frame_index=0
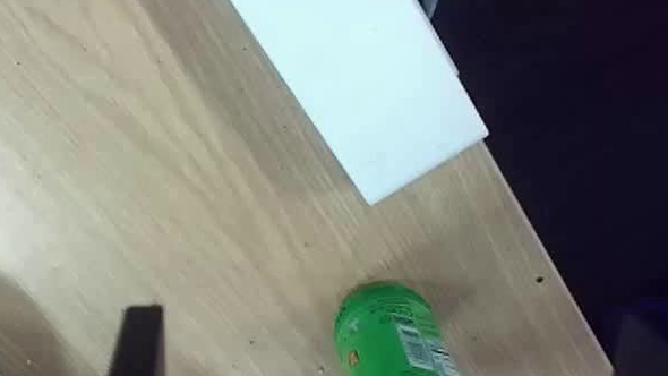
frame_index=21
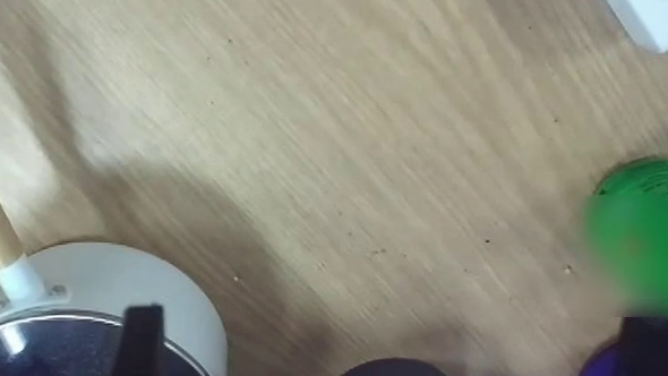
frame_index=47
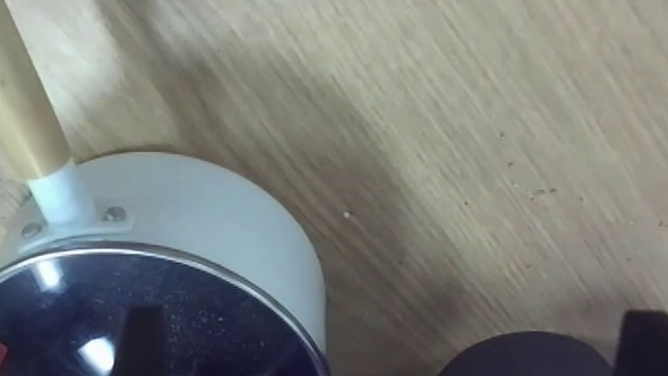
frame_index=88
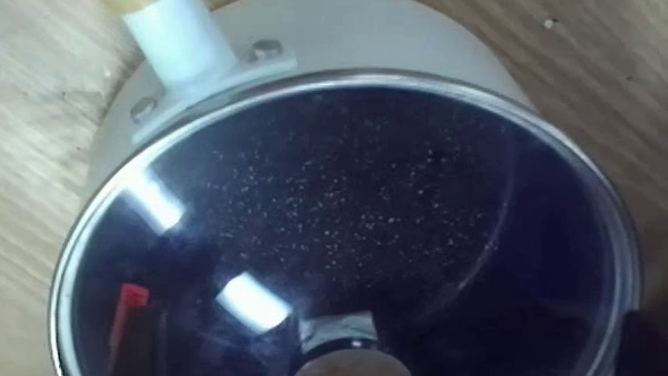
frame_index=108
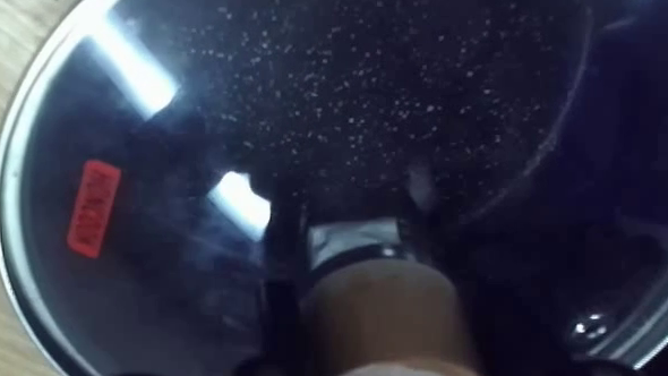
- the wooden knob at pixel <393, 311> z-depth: 157 millimeters
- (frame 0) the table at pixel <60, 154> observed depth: 490 millimeters
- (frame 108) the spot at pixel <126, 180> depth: 169 millimeters
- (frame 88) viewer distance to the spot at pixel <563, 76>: 298 millimeters
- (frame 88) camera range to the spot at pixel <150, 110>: 207 millimeters
